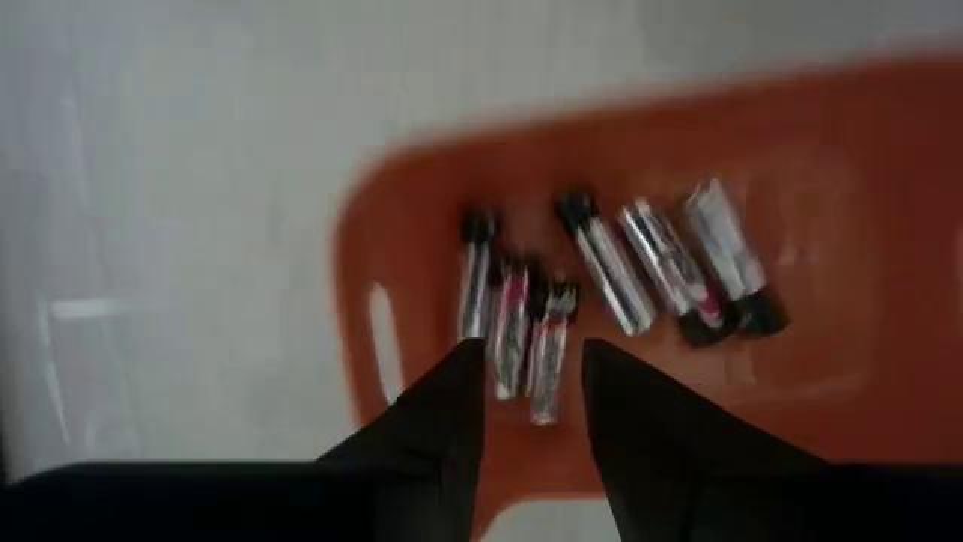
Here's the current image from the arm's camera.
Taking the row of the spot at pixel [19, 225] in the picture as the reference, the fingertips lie below it.
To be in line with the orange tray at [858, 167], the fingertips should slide 9.4 cm to the right.
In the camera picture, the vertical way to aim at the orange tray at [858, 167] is up.
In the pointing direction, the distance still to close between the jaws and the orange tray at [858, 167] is 4.0 cm.
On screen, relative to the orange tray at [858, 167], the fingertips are lower.
